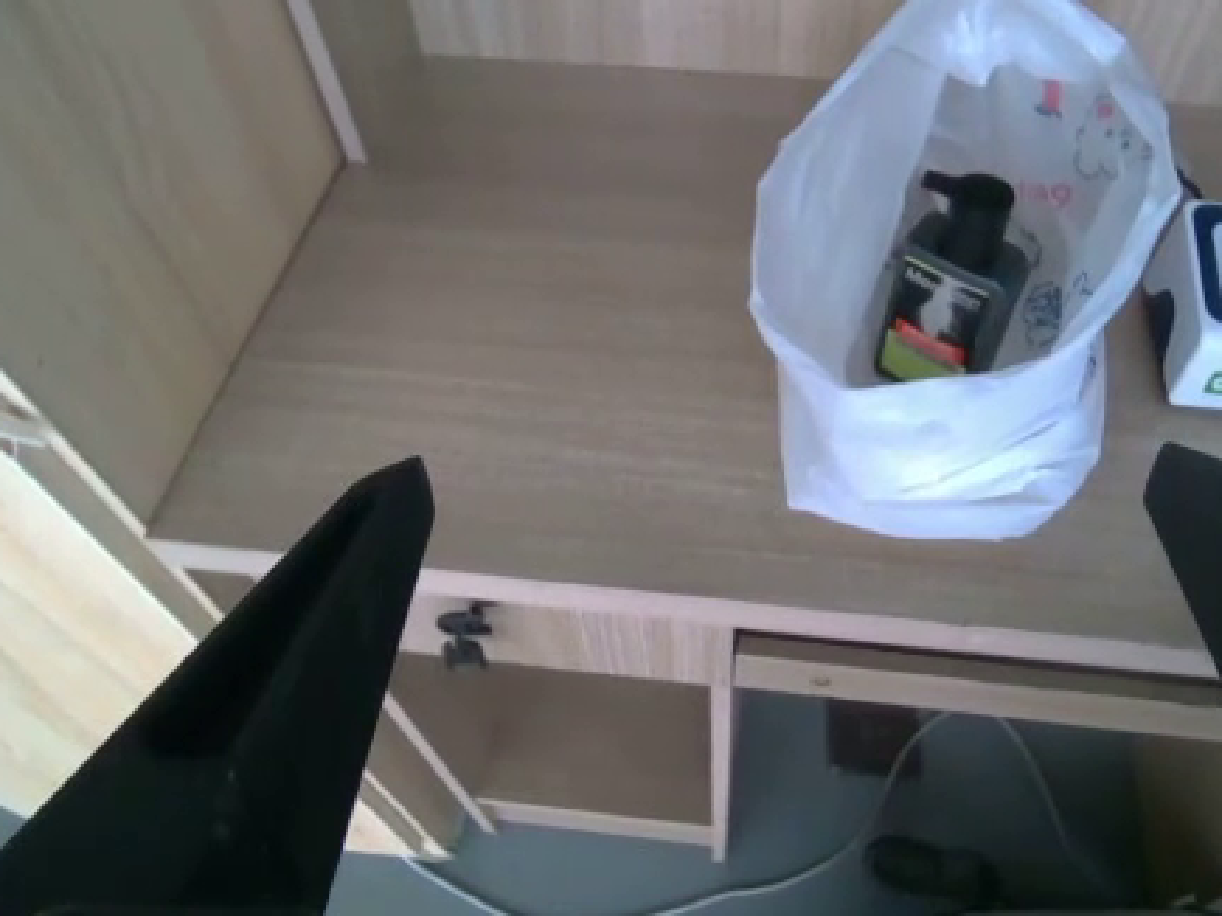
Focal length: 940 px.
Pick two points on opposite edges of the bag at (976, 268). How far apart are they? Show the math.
True size: about 19.1 cm
Endpoints: (757, 200), (1114, 311)
Size in pixels = sqrt((1114 - 757)^2 + (311 - 200)^2) = 374 px
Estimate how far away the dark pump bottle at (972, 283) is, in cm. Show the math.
True size: about 6.4 cm
Endpoints: (896, 266), (1019, 295)
Size in pixels = sqrt((1019 - 896)^2 + (295 - 266)^2) = 126 px
Distance from the camera = focal length * true size / size in pixels = 940 * 6.4 / 126 = 47.7 cm
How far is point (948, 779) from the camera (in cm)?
112.4
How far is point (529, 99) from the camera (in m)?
0.718
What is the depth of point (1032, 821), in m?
1.094
